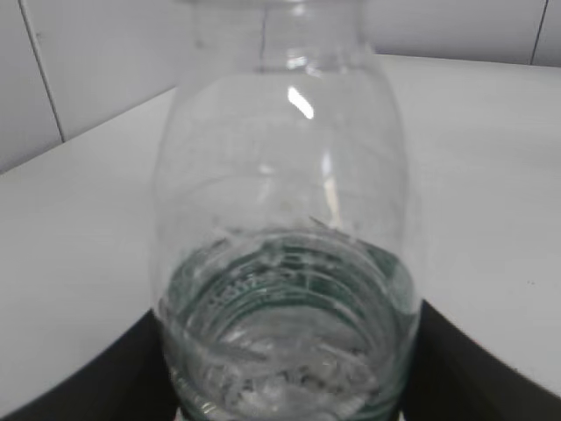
> Which has more distance from the camera: the spot at (526,102) or the spot at (67,291)?
the spot at (526,102)
> depth from camera for the spot at (324,196)
Roughly is fine.
298 millimetres
> which is deeper the spot at (32,355) or the spot at (96,250)
the spot at (96,250)
> Has the spot at (536,287) got more than 300 millimetres of space between it and the camera?
no
> What's the range from the camera to the spot at (416,83)? Roughly is fine.
501 millimetres
